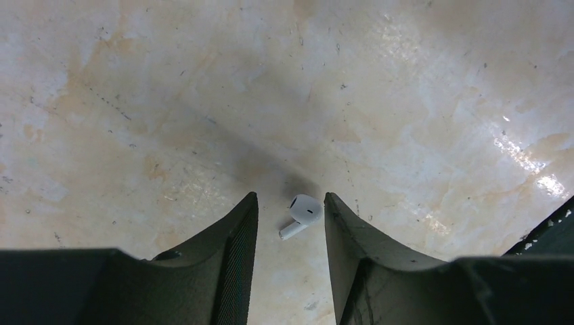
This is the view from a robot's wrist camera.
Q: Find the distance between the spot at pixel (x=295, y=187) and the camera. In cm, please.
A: 16.1 centimetres.
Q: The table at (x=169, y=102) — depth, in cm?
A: 14.0 centimetres.
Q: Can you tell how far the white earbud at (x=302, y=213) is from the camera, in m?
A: 0.157 metres.
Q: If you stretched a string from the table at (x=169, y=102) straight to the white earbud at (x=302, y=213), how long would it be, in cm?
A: 8.7 centimetres.
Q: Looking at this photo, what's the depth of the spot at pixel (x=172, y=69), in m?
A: 0.134 metres.
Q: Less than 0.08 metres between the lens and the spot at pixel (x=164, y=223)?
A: No.
